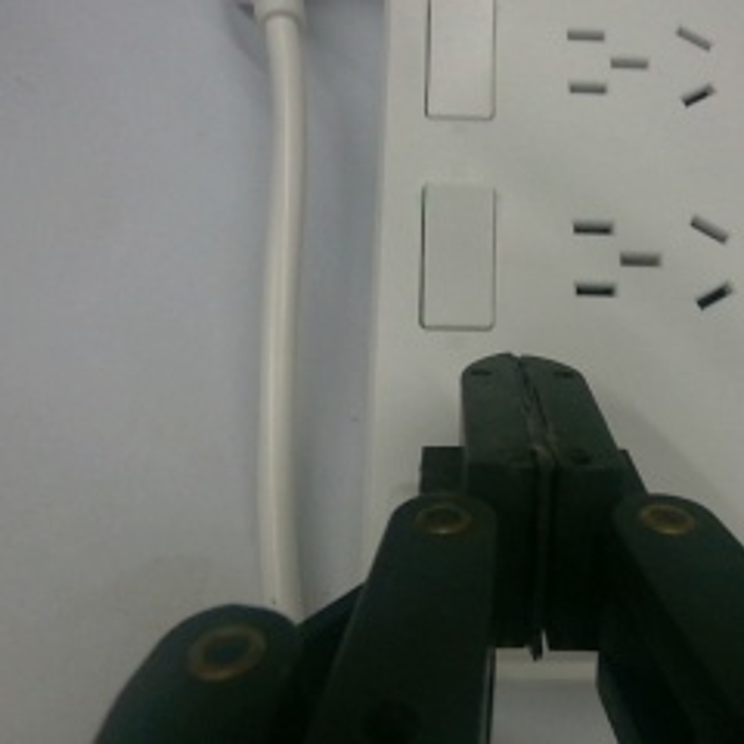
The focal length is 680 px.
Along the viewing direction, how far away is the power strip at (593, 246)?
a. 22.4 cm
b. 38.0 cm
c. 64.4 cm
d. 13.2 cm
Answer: d
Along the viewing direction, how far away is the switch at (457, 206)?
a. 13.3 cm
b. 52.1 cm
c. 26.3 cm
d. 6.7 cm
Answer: a
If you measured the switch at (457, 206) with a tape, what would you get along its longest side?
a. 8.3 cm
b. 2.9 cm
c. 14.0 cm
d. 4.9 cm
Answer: b
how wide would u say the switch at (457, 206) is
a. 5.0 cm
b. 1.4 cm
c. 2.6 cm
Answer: b
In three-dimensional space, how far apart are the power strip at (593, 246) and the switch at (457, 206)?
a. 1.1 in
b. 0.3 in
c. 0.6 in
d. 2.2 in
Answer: a
